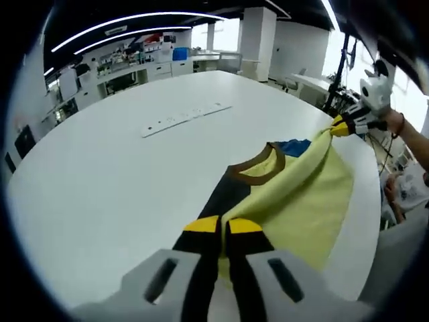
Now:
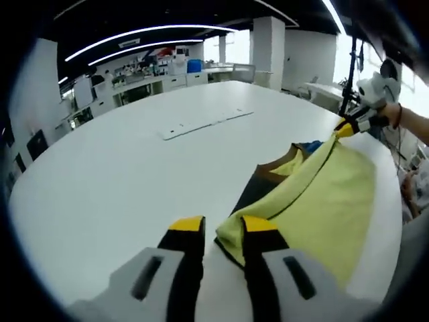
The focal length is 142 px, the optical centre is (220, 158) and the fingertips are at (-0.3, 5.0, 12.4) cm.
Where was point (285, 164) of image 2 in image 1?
[258, 165]
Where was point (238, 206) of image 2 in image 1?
[209, 208]
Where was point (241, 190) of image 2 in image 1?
[212, 191]
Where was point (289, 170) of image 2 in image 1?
[261, 171]
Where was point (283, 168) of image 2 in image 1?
[255, 169]
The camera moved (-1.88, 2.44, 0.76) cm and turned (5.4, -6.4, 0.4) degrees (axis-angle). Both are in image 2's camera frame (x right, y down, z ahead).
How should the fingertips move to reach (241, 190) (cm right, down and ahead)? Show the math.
Match in image 1: (212, 191)
Lens distortion: small
Corrected for the turn = (212, 191) rotated by (-5.4, 6.4, -0.4) degrees = (228, 205)
Parallax in y = 205 - 190 = 15 px
Pixels from centre = 205 - 158 = 47 px
Depth = (focal length × move down - pixels from centre × move ahead) / parallax = (142 × 2.44 - 47 × 0.76) / 15 = (346.48 - 35.72) / 15 = 310.76 / 15 = 20.7 cm
Right of the camera = (x - centre x) × depth / focal length = (241 - 220) × 20.7 / 142 = 3.1 cm
Down from the camera = (y - centre y) × depth / focal length = (190 - 158) × 20.7 / 142 = 4.7 cm
Offset = (right, down, depth) - fingertips = (3.1, 4.7, 20.7) - (-0.3, 5.0, 12.4) = (3.4, -0.3, 8.3) cm
Between the fingers? no
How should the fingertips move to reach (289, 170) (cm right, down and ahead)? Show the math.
Match in image 1: (261, 171)
Lens distortion: small
Corrected for the turn = (261, 171) rotated by (-5.4, 6.4, -0.4) degrees = (280, 185)
Parallax in y = 185 - 170 = 15 px
Pixels from centre = 185 - 158 = 27 px
Depth = (focal length × move down - pixels from centre × move ahead) / parallax = (142 × 2.44 - 27 × 0.76) / 15 = (346.48 - 20.52) / 15 = 325.96 / 15 = 21.7 cm
Right of the camera ≈ 11.4 cm
Down from the camera ≈ 2.1 cm
Offset = (right, down, depth) - fingertips = (11.4, 2.1, 21.7) - (-0.3, 5.0, 12.4) = (11.7, -2.9, 9.3) cm
Between the fingers? no
